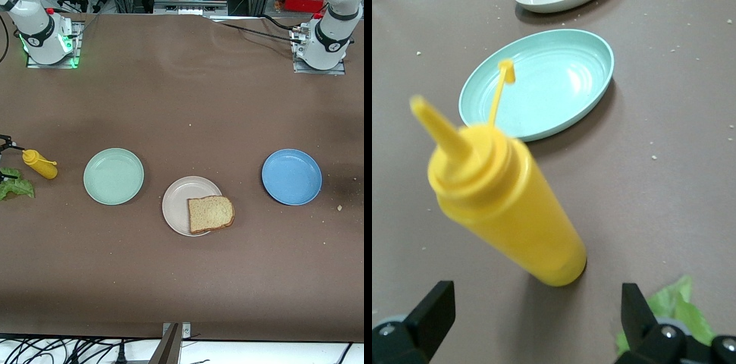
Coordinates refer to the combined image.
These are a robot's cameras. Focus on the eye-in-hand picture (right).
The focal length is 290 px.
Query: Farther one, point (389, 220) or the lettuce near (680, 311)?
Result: point (389, 220)
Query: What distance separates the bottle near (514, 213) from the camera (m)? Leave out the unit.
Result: 0.134
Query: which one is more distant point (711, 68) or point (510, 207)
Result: point (711, 68)
